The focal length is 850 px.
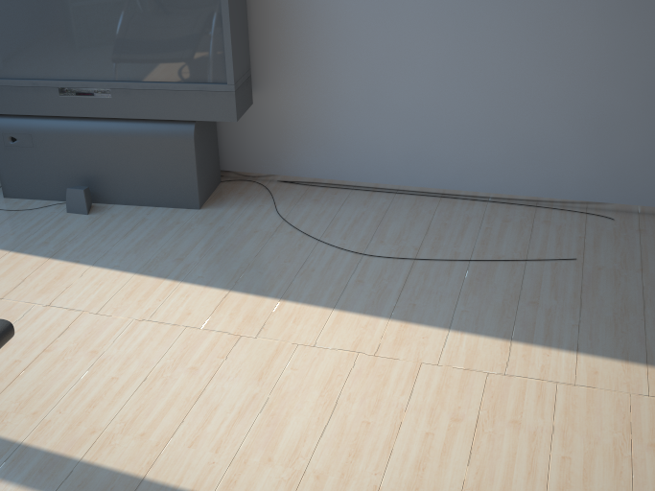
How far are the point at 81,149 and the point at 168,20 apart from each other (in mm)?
894

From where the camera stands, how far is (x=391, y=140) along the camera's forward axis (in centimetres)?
467

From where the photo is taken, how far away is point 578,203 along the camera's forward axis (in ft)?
14.9

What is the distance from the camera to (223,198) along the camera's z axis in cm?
478

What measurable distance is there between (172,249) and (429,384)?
1.62 m

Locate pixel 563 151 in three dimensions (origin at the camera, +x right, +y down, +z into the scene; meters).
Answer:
(1.20, -0.47, 4.44)

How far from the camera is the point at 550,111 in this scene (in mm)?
4365

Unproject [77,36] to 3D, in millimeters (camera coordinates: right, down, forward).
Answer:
(-1303, -1087, 4382)

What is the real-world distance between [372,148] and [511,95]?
0.79m

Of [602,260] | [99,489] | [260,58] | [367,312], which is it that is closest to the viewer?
[99,489]

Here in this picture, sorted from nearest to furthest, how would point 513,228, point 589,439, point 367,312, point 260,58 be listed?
point 589,439, point 367,312, point 513,228, point 260,58

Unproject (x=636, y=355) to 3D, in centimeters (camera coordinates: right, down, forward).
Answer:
(118, 42, 333)

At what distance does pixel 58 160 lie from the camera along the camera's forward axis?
15.4 ft

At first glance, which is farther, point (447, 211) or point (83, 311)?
point (447, 211)

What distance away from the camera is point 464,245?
4.19m

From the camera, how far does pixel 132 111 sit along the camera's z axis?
4.50m

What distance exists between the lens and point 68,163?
4678 millimetres

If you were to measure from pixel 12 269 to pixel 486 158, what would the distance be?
249 cm

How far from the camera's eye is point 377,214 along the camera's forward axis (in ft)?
14.9

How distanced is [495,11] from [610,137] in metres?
0.85

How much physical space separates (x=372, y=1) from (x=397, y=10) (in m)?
0.13

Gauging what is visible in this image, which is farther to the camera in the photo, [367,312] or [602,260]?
[602,260]

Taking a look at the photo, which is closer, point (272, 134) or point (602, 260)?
point (602, 260)
